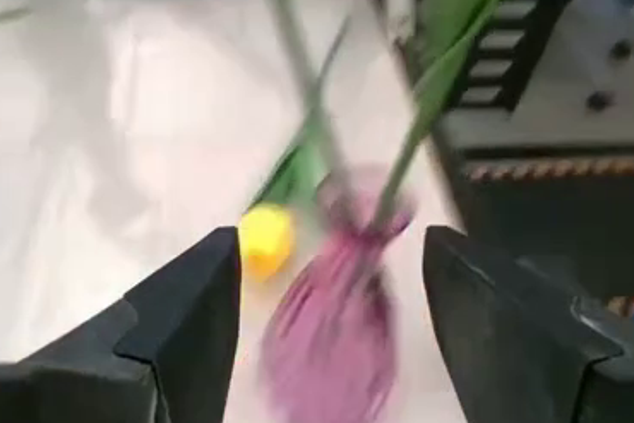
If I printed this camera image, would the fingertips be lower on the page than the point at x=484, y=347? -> no
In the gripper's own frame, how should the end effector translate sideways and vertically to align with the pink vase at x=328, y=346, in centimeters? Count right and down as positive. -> [1.0, 10.8]
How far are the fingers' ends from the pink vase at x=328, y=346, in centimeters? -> 15.2
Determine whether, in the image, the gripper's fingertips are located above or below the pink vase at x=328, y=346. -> above
